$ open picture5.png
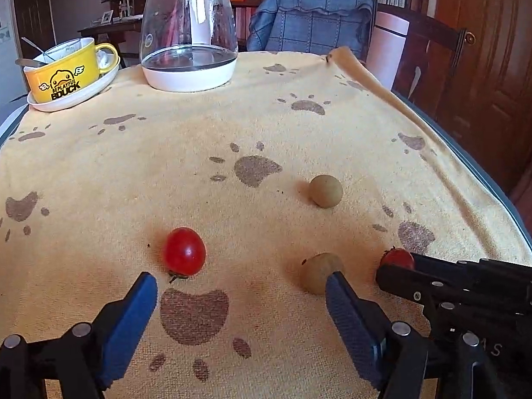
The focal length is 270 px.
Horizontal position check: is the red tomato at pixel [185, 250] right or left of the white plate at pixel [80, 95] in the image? right
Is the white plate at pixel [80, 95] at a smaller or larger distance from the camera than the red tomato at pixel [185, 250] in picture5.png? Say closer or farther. farther
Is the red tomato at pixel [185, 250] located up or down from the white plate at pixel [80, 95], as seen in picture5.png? down
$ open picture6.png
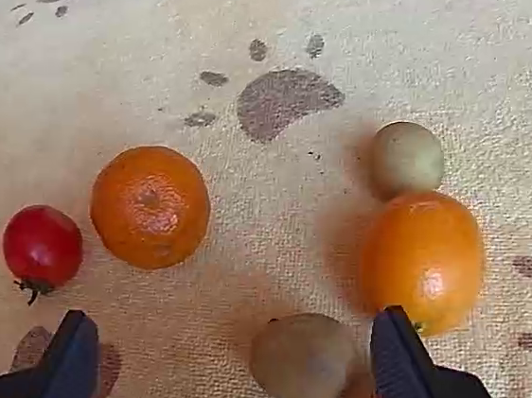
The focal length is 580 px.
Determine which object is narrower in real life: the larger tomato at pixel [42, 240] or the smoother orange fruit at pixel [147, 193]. larger tomato
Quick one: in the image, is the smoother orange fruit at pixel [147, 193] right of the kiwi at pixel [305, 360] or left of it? left
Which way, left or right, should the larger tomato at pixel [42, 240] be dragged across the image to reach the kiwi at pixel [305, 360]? right
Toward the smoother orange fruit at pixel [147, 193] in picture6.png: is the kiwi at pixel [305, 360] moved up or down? up
